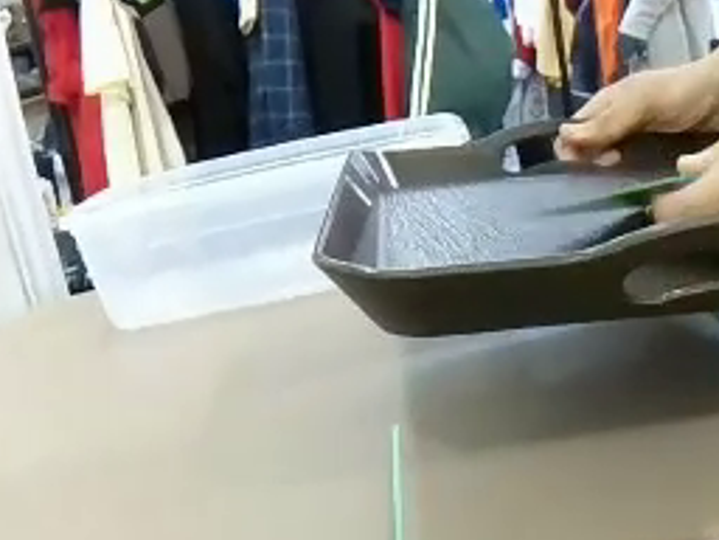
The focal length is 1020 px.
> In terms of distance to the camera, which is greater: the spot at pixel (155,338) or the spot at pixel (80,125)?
the spot at pixel (80,125)
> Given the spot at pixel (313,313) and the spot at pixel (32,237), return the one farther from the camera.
the spot at pixel (32,237)
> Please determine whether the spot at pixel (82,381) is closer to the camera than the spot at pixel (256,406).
no
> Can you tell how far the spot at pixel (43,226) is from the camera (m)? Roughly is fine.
2.28 metres
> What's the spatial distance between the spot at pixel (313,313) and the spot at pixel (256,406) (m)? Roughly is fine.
0.19 metres
